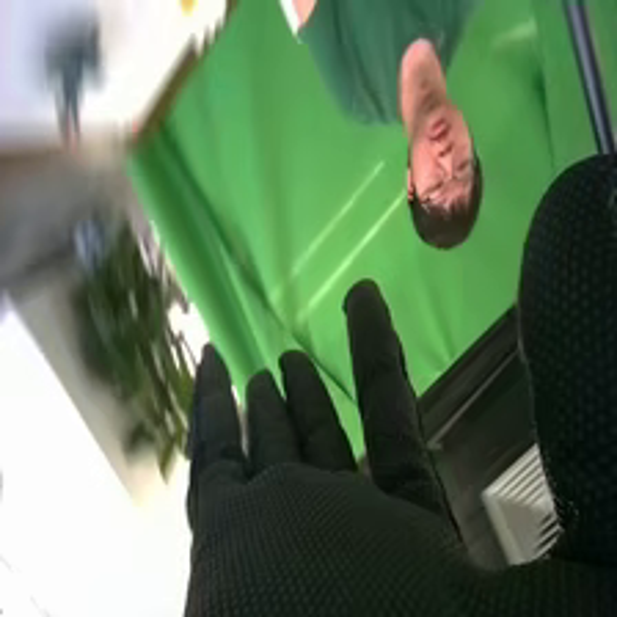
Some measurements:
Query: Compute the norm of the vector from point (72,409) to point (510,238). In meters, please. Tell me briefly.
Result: Roughly 3.67 m.
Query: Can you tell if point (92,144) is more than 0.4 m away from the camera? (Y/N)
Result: N.
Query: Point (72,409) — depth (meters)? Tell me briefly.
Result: 3.00 m.
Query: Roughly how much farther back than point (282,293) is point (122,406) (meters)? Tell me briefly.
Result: Close to 1.62 m.
